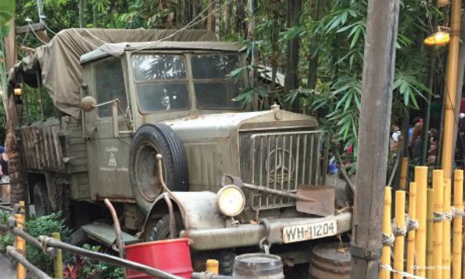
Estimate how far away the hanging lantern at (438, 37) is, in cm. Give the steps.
Endpoints: (424, 39), (450, 39)
Physical span ≈ 22.8 cm
Span in the image = 450 - 424 = 26 px
Focal length ≈ 540 px
Depth = focal length · physical span / span in the image = 540 · 22.8 / 26 = 473.5 cm
